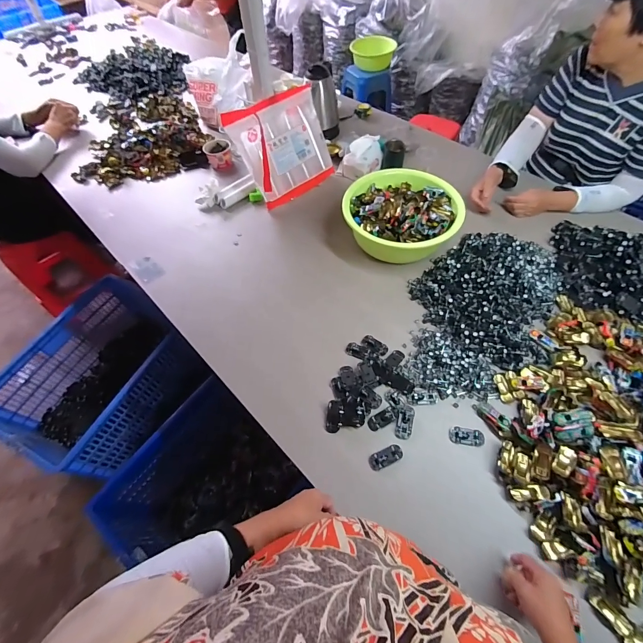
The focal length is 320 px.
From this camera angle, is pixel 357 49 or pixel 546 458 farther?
pixel 357 49

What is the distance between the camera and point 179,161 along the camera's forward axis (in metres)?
1.187

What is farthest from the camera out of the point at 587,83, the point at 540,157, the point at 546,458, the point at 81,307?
the point at 81,307

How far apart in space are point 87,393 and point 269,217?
1115mm

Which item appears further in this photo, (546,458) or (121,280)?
(121,280)

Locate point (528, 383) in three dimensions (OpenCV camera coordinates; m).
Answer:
(0.458, 0.137, 0.714)

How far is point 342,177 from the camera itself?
1.130 m

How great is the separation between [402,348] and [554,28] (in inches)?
92.35

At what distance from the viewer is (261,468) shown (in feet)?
4.091

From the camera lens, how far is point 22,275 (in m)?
1.399

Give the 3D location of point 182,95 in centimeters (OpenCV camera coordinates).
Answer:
(-63.4, -103.4, 147.1)

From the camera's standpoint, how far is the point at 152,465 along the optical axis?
41.47 inches

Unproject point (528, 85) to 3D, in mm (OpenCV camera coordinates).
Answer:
(1324, -1507, 2062)

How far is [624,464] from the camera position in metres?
0.585

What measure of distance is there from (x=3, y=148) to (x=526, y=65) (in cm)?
270.8

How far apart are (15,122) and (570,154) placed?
206.6 cm

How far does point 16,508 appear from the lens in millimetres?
1221

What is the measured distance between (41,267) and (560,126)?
7.358ft

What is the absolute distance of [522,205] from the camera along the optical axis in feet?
3.261

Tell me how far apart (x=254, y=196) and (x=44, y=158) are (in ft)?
2.749

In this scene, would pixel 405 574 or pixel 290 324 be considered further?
pixel 290 324

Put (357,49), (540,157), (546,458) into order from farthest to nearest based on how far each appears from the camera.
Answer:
(357,49)
(540,157)
(546,458)

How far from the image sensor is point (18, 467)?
52.22 inches
